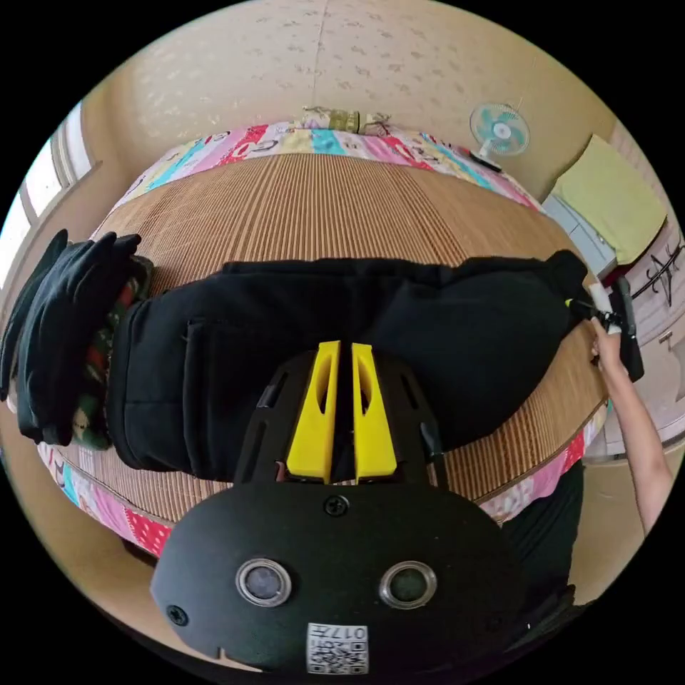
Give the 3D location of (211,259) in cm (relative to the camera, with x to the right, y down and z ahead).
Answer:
(-20.8, -14.1, 25.9)

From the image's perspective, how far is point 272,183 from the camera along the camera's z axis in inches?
13.97

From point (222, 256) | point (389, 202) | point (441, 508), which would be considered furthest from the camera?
point (389, 202)

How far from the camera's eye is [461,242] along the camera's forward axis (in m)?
0.342

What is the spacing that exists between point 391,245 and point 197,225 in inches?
14.72

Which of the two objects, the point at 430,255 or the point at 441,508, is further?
the point at 430,255

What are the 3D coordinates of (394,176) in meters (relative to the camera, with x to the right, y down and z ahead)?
(0.141, -0.484, 0.432)

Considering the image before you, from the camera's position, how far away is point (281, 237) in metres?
0.287

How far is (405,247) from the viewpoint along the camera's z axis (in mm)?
312

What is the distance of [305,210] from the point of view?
323 mm

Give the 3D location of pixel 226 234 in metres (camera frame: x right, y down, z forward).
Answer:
(-0.203, -0.198, 0.281)

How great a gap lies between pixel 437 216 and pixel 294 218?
1.021 feet

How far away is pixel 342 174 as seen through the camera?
1.314ft

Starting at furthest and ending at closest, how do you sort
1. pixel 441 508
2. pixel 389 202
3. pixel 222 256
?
1. pixel 389 202
2. pixel 222 256
3. pixel 441 508

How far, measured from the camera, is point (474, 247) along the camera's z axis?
1.120 feet

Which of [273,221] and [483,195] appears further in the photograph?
[483,195]

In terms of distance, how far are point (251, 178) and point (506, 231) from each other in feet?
2.281

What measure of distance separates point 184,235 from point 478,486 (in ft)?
2.020

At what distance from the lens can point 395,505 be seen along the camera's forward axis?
0.045 meters

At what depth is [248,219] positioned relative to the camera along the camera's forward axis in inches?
11.76

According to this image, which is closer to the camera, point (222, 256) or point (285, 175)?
point (222, 256)

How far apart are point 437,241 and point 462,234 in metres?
0.092

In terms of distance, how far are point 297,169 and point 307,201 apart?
0.613 feet
